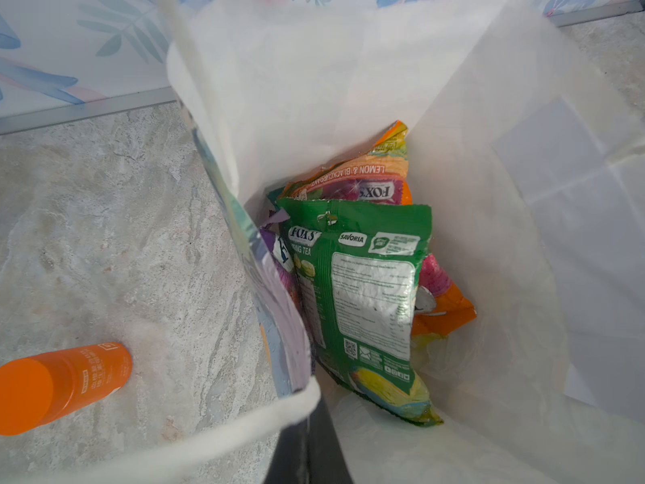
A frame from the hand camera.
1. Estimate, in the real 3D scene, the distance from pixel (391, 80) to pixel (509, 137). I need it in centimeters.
6.2
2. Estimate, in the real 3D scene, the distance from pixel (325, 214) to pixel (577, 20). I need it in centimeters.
65.0
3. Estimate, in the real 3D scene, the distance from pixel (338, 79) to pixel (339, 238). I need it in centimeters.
7.5
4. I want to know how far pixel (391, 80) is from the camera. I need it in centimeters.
13.7
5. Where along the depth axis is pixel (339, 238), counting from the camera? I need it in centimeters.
15.7
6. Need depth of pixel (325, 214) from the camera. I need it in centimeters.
16.6
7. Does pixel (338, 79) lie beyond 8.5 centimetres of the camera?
Yes
